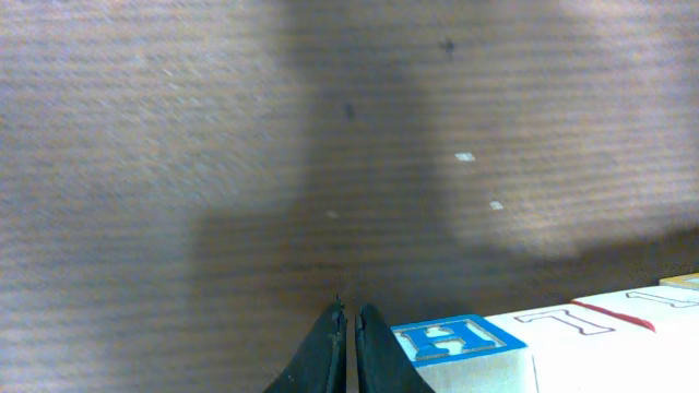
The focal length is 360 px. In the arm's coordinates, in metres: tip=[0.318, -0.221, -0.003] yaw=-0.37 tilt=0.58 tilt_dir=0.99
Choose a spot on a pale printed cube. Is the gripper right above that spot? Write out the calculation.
Pale printed cube: at (470, 358)
Spot straight below the gripper: (344, 317)
Offset right in the image ≈ 0.027 m
Offset up in the image ≈ -0.005 m
Image right, in the arm's axes = (cos(yaw), sin(yaw)) = (cos(-0.37), sin(-0.37)) = (0.932, -0.362)
Image up, in the arm's axes = (-sin(yaw), cos(yaw)) = (0.362, 0.932)
Move = offset right × image right + offset up × image up = 0.027 × (0.932, -0.362) + (-0.005) × (0.362, 0.932) = (0.023, -0.014) m
New position = tip + move = (0.318, -0.221) + (0.023, -0.014) = (0.341, -0.235) m
Distance to move = √(0.023² + (-0.014)²) = 0.027 m
Lined up (within 0.02 m)? 0.027 ≥ 0.02, so no
